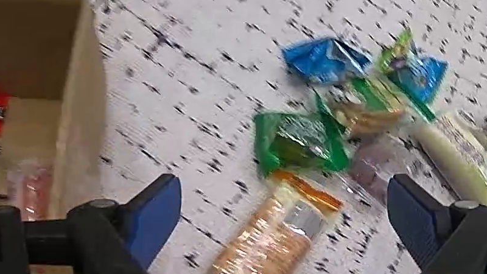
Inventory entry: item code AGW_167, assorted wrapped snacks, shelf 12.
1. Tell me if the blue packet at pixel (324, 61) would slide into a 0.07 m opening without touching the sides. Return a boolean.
true
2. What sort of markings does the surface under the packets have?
It is whitish with scattered, irregular black flecks and streaks.
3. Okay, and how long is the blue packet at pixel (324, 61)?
0.063 m
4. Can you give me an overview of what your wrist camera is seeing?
I'm looking down at a group of small wrapped packets in several colours, lying on a pale surface with dark markings. Part of a brown box is visible on the left, with something inside it. The two fingers of my gripper reach in from the lower left and lower right.
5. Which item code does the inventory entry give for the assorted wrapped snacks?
The item code is AGW_167.
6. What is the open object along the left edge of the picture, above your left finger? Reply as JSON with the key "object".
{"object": "brown box"}
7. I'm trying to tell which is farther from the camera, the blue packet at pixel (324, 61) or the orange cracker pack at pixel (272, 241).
the blue packet
